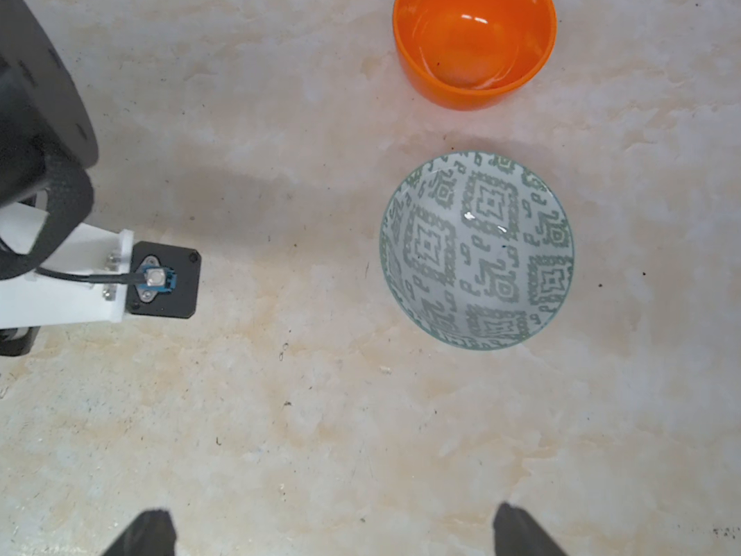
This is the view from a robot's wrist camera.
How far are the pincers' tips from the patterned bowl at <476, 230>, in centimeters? ~24.6 centimetres
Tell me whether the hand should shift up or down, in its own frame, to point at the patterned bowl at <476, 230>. down
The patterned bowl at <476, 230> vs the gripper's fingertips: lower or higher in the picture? higher
